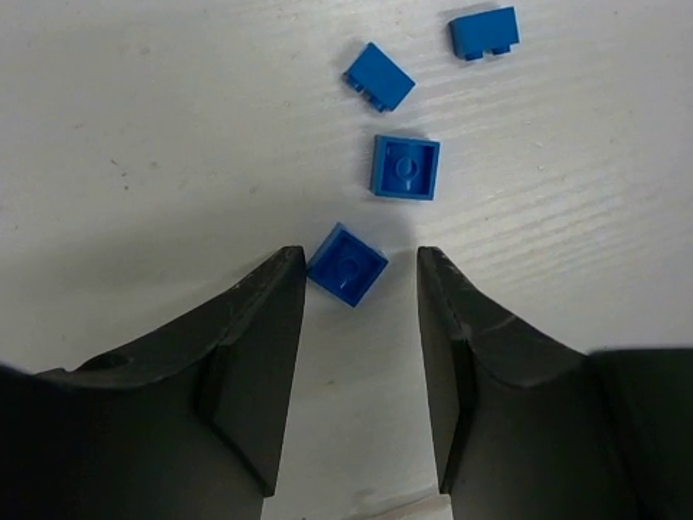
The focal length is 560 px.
Does the small blue brick at x=404, y=174 fit in 30 millimeters of space side to side? (Y/N)
Y
need width of the tiny blue brick at x=344, y=267
Report lengths in mm.
about 18 millimeters
Say the depth of the tiny blue brick at x=344, y=267. Report lengths in mm.
about 150 millimeters
